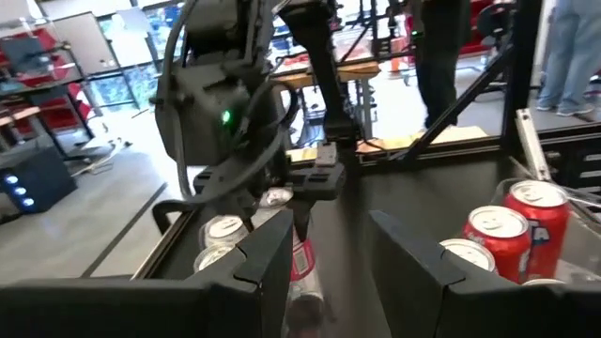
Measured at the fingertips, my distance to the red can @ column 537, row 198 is 14 inches.
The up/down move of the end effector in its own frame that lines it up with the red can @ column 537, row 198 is 4 inches down.
